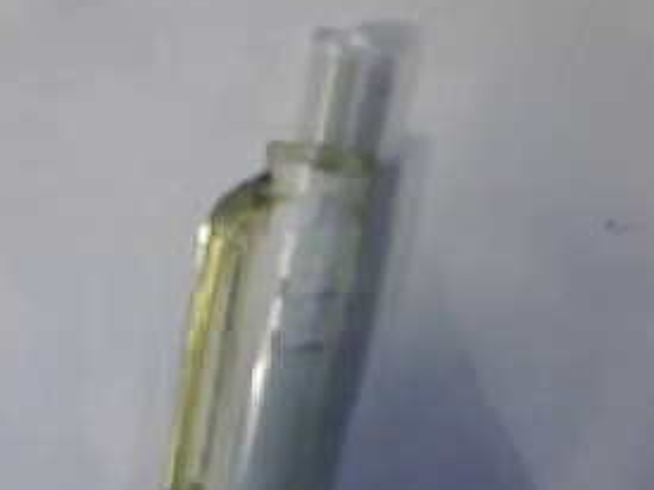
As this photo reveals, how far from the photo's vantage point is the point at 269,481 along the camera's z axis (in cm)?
11.6

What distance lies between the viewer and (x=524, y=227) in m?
0.115

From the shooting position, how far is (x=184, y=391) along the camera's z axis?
11.7 cm

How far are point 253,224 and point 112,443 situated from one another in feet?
0.098

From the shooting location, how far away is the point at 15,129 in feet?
0.403

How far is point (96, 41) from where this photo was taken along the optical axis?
121mm

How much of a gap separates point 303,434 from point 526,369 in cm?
2.4

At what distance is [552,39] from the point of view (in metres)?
0.113

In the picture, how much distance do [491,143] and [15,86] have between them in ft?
0.162

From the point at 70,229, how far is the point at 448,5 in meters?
0.045

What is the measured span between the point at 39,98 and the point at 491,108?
0.152ft

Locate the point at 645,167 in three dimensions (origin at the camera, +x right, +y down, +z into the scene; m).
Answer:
(0.031, -0.007, 0.113)

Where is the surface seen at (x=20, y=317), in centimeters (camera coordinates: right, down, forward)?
(-3.3, 0.8, 12.4)

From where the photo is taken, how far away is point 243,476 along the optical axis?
4.55 inches

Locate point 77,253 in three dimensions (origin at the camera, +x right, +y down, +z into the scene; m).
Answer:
(-0.026, 0.001, 0.123)

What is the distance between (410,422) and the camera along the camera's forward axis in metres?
0.119

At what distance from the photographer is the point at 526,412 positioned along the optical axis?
0.117m
